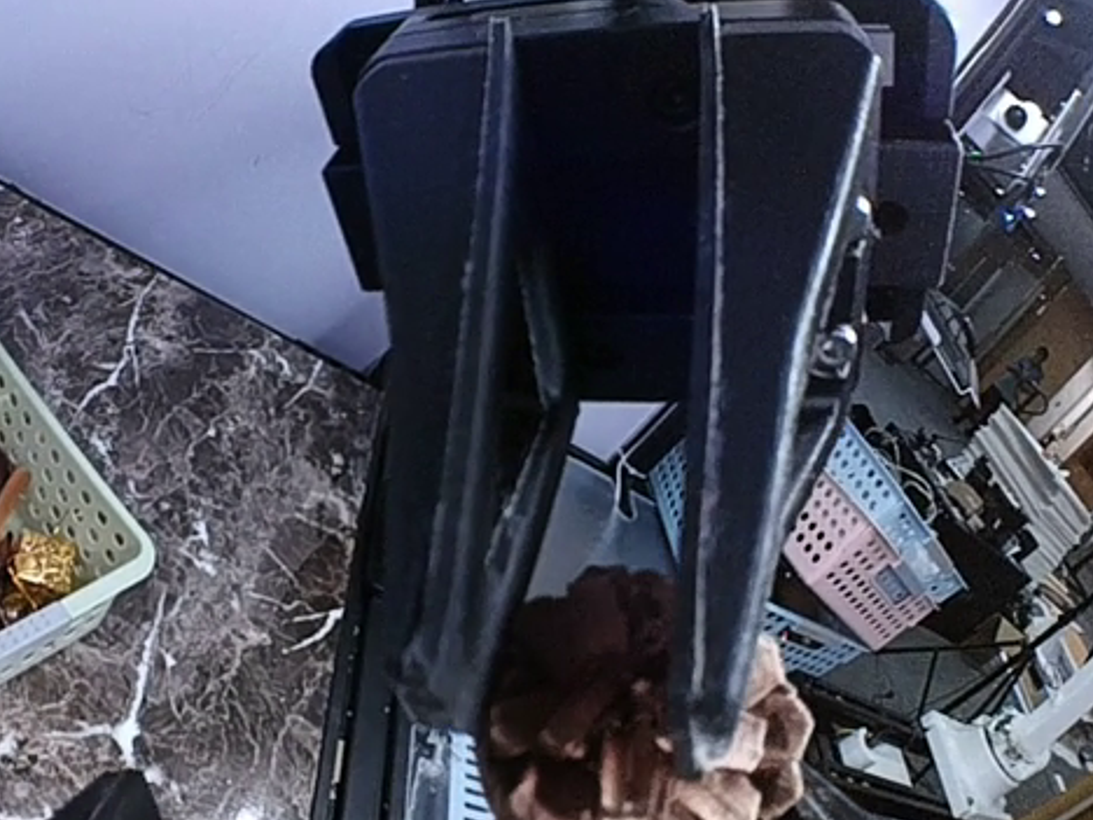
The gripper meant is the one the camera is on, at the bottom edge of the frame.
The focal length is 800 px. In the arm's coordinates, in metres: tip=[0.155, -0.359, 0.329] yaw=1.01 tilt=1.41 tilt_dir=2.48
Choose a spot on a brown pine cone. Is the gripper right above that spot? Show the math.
Brown pine cone: pixel (641, 786)
Spot straight below the gripper: (452, 816)
Error right in the picture: about 0.001 m
Error up in the picture: about -0.010 m (measured in the arm's xy plane; from this camera angle, the point appears above the landing spot)
Picture right, in the arm's axes = (cos(yaw), sin(yaw)) = (cos(1.01), sin(1.01)) = (0.532, 0.847)
Picture up, in the arm's axes = (-sin(yaw), cos(yaw)) = (-0.847, 0.532)
Move = error right * picture right + error up * picture up = 0.001 * (0.532, 0.847) + (-0.010) * (-0.847, 0.532) = (0.009, -0.004) m
Goal = tip + move = (0.155, -0.359) + (0.009, -0.004) = (0.164, -0.363) m
Distance to move = sqrt(0.009^2 + (-0.004)^2) = 0.010 m
Lined up (within 0.02 m)? 0.010 < 0.02, so yes
